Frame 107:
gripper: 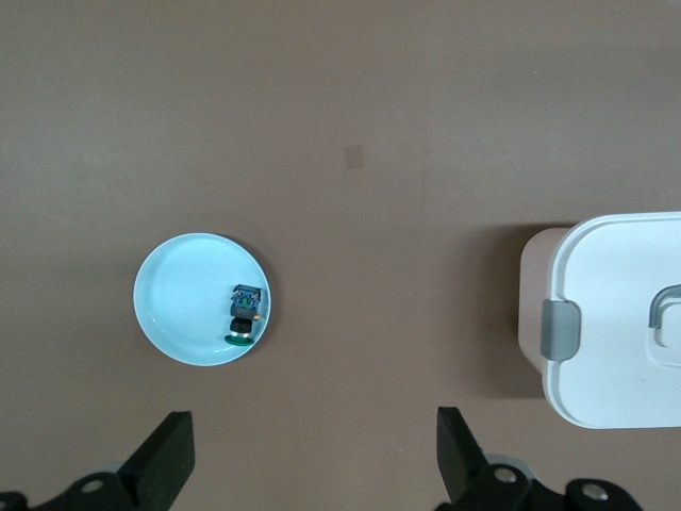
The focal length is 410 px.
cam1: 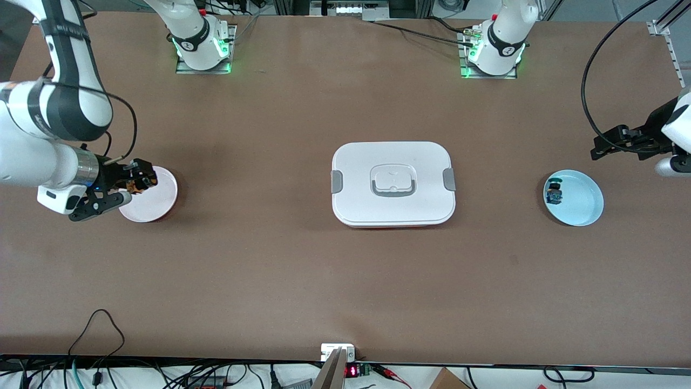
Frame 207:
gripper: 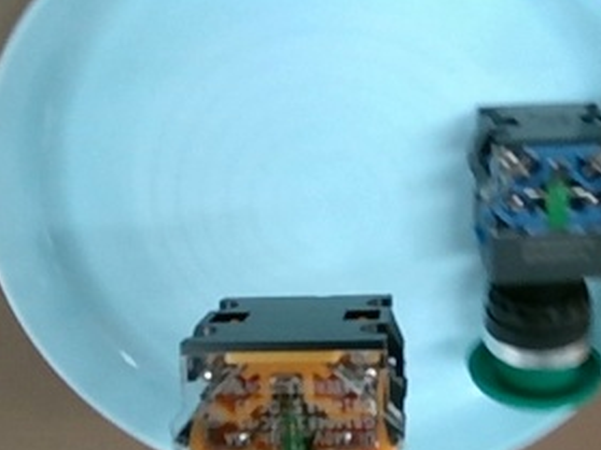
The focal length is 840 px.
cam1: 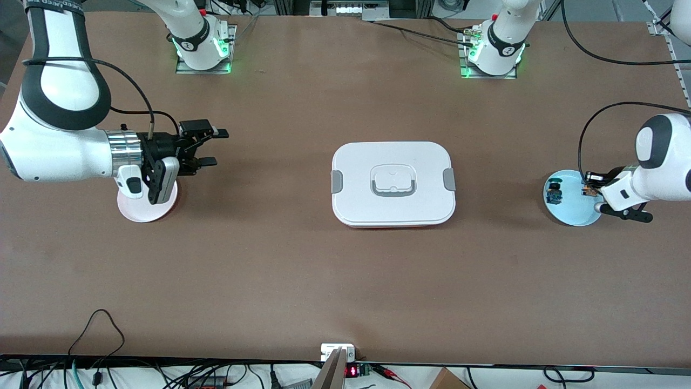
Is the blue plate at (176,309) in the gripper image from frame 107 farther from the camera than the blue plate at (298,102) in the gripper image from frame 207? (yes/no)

yes

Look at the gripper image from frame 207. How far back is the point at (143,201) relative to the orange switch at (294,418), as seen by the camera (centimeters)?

10.4cm

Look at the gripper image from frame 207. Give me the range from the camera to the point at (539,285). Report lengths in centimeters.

21.4cm

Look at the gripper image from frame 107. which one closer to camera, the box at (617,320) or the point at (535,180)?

the box at (617,320)

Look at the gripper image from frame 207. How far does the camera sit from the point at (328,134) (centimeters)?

22.8cm

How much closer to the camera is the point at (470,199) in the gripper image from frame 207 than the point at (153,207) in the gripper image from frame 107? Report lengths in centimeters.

32.3cm

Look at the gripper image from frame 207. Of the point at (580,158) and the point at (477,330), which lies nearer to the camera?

the point at (580,158)

